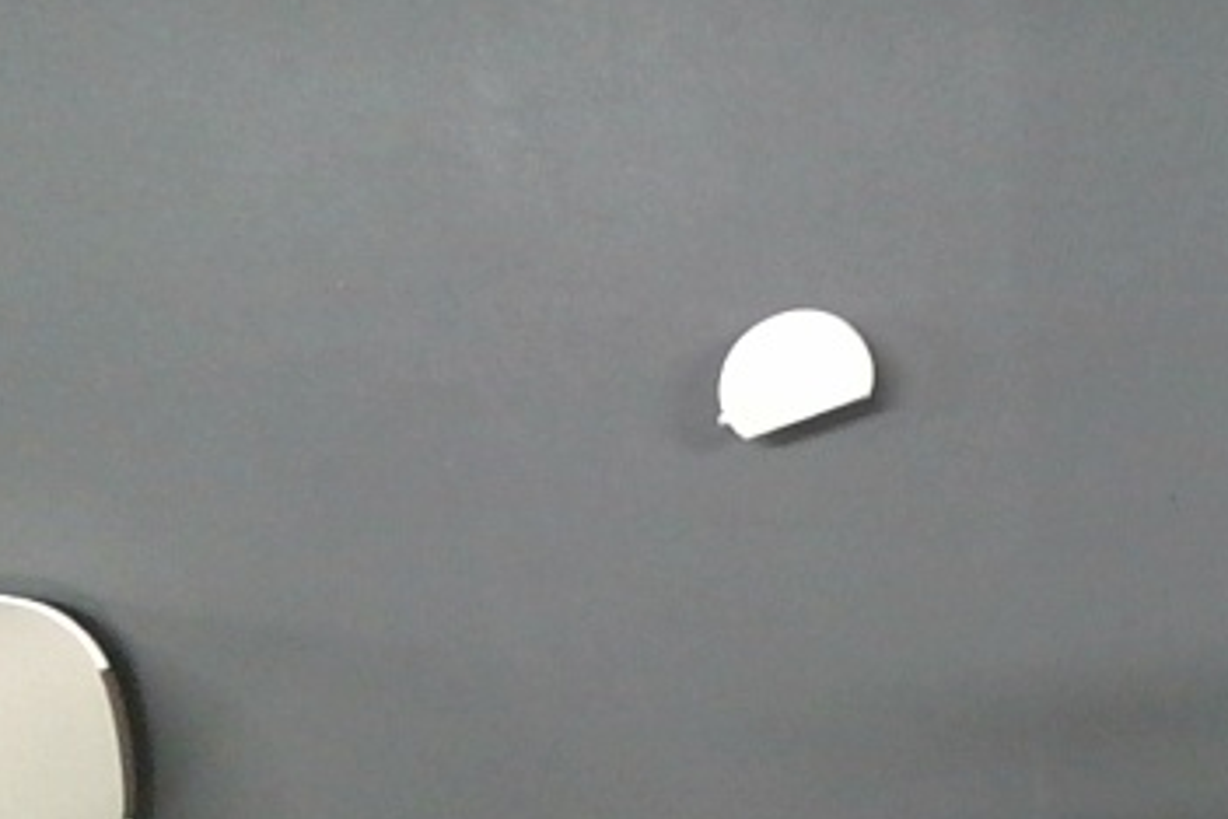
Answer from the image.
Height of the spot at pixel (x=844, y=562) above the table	0.0 cm
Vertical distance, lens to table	58.0 cm
